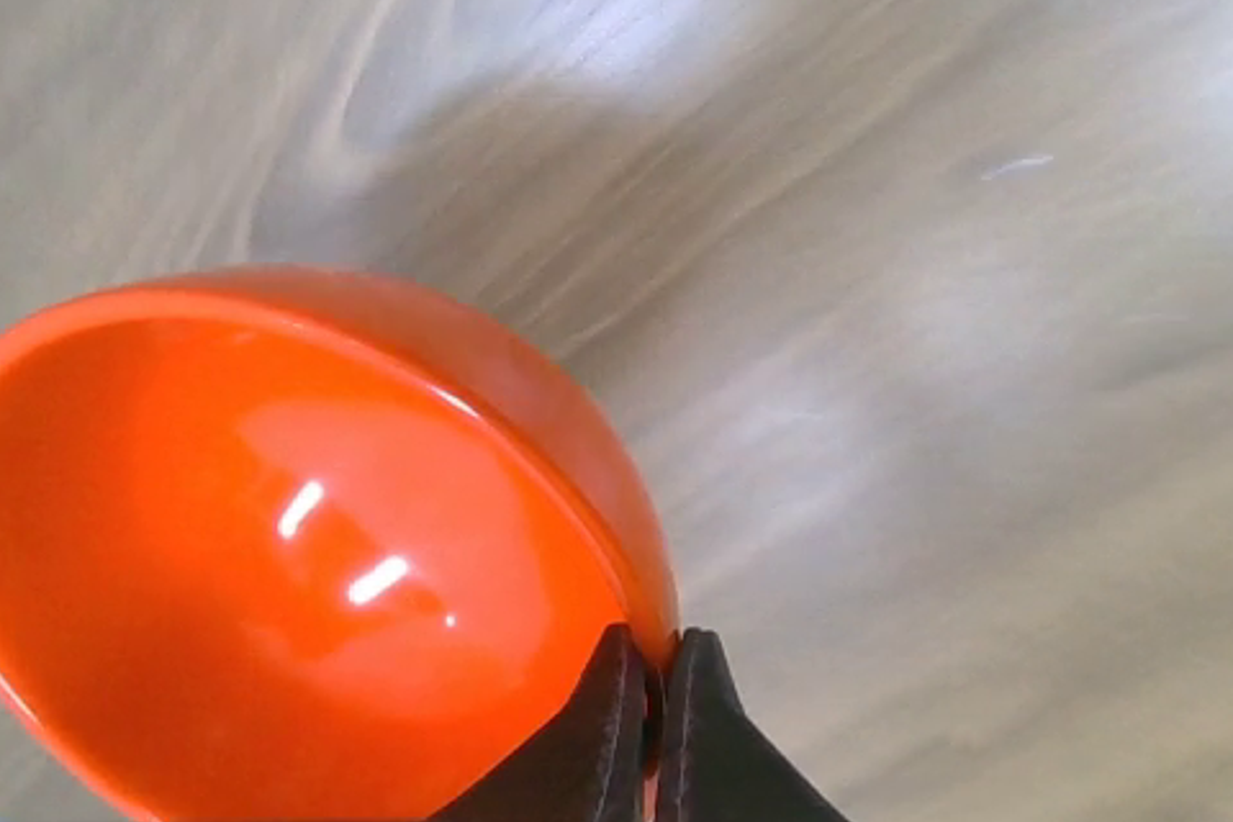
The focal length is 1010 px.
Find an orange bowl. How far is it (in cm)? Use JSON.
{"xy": [288, 540], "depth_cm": 17.0}
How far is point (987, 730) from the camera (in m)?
0.275
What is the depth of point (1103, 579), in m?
0.249
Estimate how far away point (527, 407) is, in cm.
12.4
